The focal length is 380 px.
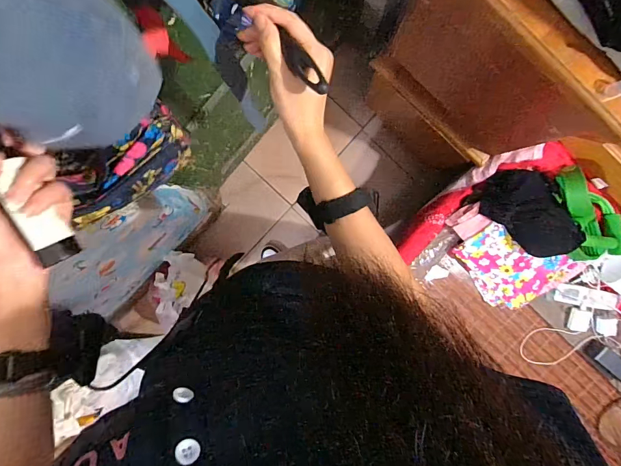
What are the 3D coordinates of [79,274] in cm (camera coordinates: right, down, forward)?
(-49.9, 8.8, 86.1)

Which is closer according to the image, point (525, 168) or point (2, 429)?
point (2, 429)

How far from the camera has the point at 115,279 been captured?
109.0 cm

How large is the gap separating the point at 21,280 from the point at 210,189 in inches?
39.32

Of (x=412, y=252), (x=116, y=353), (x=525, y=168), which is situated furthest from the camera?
(x=116, y=353)

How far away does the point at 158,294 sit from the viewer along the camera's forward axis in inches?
52.30

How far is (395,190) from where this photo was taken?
4.464 ft

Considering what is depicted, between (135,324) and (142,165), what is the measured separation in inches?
45.22

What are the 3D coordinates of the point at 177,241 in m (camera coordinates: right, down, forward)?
(-0.436, 0.025, 1.293)

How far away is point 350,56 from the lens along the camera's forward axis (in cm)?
127.3

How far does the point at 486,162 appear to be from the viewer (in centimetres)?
93.7

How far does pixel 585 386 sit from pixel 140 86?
120.7 cm

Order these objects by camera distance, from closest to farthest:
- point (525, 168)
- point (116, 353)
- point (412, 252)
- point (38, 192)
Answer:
1. point (38, 192)
2. point (525, 168)
3. point (412, 252)
4. point (116, 353)

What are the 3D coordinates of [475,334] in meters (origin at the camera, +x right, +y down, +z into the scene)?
(0.454, 0.278, 1.022)

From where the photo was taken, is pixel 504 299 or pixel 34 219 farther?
pixel 504 299

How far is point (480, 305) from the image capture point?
1.00 metres

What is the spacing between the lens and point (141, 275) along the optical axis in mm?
1245

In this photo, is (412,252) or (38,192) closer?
(38,192)

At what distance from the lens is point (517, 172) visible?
89.2 centimetres

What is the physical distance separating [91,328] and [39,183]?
0.70 metres

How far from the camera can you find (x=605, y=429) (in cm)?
98.4

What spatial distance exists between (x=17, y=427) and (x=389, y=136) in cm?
119.6

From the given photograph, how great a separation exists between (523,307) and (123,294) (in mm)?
1168
